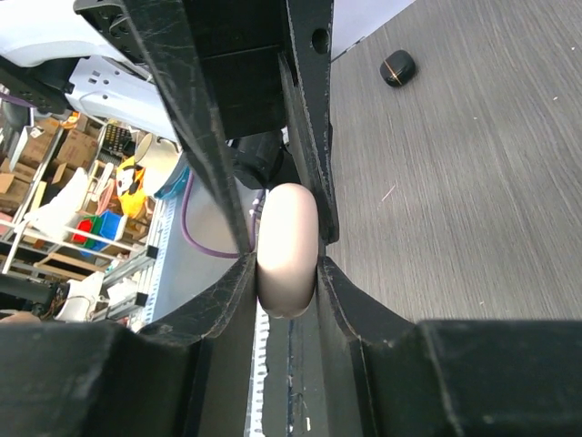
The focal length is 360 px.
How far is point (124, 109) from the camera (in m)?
0.433
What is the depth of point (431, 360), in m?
0.033
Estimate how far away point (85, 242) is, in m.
2.714
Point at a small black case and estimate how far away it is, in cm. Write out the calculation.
Pixel: (397, 67)
Opposite edges: (384, 80), (412, 58)
Span in pixels = √((412 - 384)² + (80 - 58)²) = 36 px
True span ≈ 4.5 cm
Depth = focal length × true span / span in pixels = 360 × 4.5 / 36 = 45.0 cm
